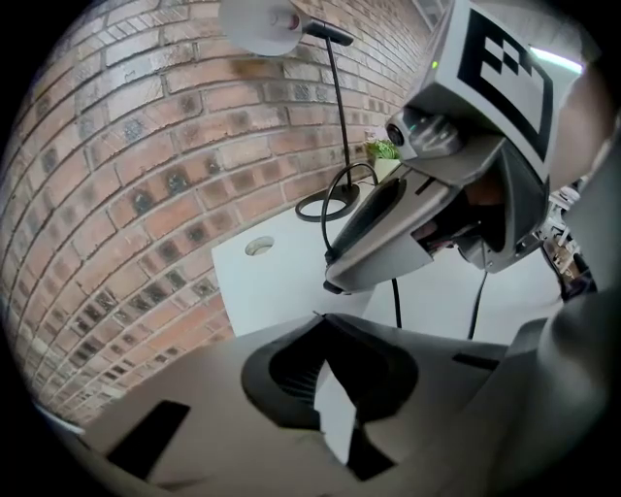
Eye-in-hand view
I need to know if pixel (205,261) is closer than 6 inches to the camera.
Options: No | Yes
No
how far away is pixel (376,213) from pixel (358,283)
Options: 4.0 inches | 2.7 inches
2.7 inches
Less than 30 inches between the lens and pixel (205,316)?
Options: Yes | No
Yes
Determine whether pixel (215,202) is positioned at a distance of less than 7 inches from the camera.
Options: No | Yes
No
